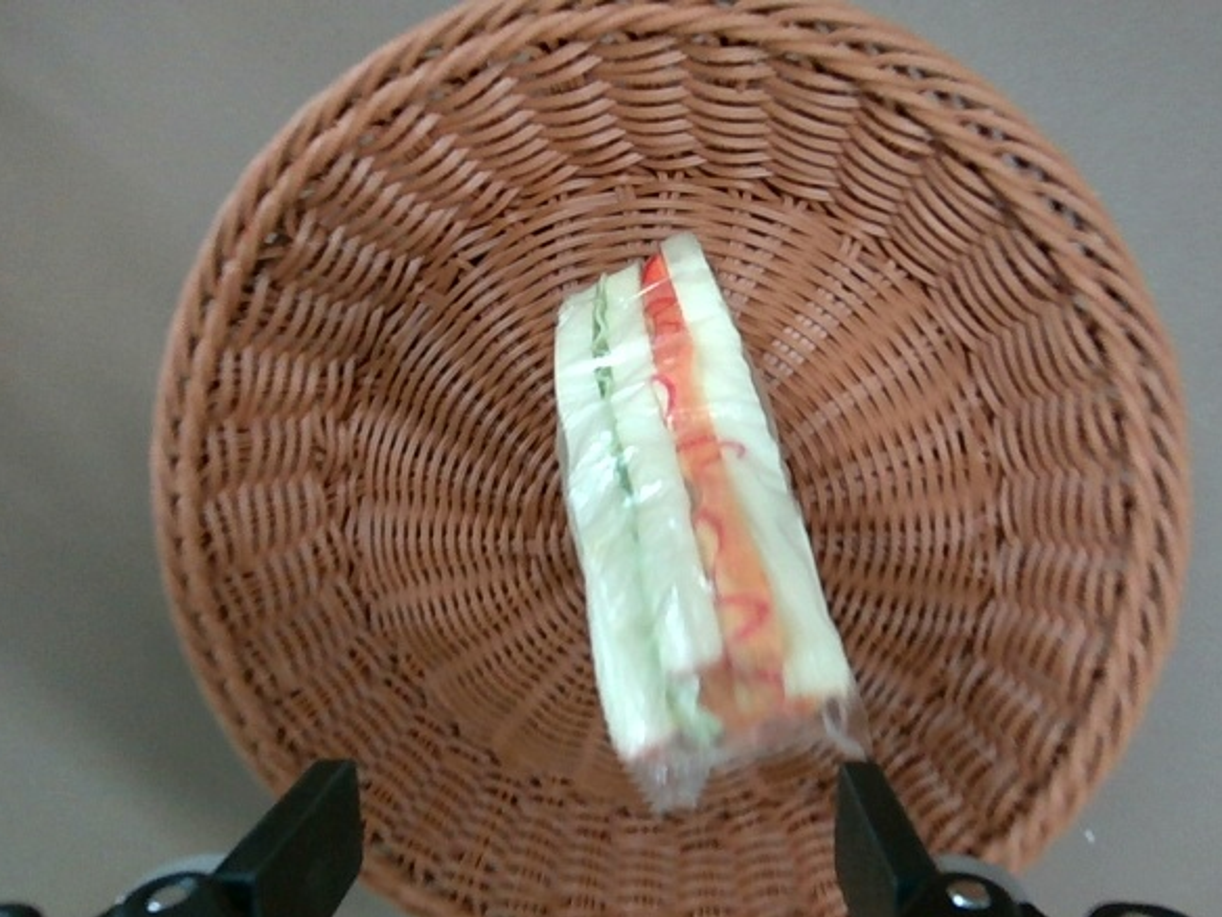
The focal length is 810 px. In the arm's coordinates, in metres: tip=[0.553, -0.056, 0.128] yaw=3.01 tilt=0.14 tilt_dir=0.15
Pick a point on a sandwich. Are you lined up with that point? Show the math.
Sandwich: at (691, 545)
Where the gripper would land: (678, 587)
Gap right in the image ~ 0.016 m
Gap up in the image ~ 0.044 m
Image right, in the arm's axes = (cos(yaw), sin(yaw)) = (cos(3.01), sin(3.01)) = (-0.991, 0.131)
Image up, in the arm's axes = (-sin(yaw), cos(yaw)) = (-0.131, -0.991)
Move = gap right * image right + gap up * image up = 0.016 * (-0.991, 0.131) + 0.044 * (-0.131, -0.991) = (-0.022, -0.042) m
New position = tip + move = (0.553, -0.056) + (-0.022, -0.042) = (0.531, -0.098) m
Distance to move = sqrt((-0.022)**2 + (-0.042)**2) = 0.047 m
Lined up (within 0.02 m)? 0.047 >= 0.02, so no
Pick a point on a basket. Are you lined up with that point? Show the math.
Basket: at (367, 524)
Where the gripper would land: (678, 587)
Gap right in the image ~ -0.107 m
Gap up in the image ~ 0.024 m
Image right, in the arm's axes = (cos(yaw), sin(yaw)) = (cos(3.01), sin(3.01)) = (-0.991, 0.131)
Image up, in the arm's axes = (-sin(yaw), cos(yaw)) = (-0.131, -0.991)
Move = gap right * image right + gap up * image up = -0.107 * (-0.991, 0.131) + 0.024 * (-0.131, -0.991) = (0.103, -0.038) m
New position = tip + move = (0.553, -0.056) + (0.103, -0.038) = (0.656, -0.094) m
Distance to move = sqrt(0.103**2 + (-0.038)**2) = 0.110 m
Lined up (within 0.02 m)? 0.110 >= 0.02, so no
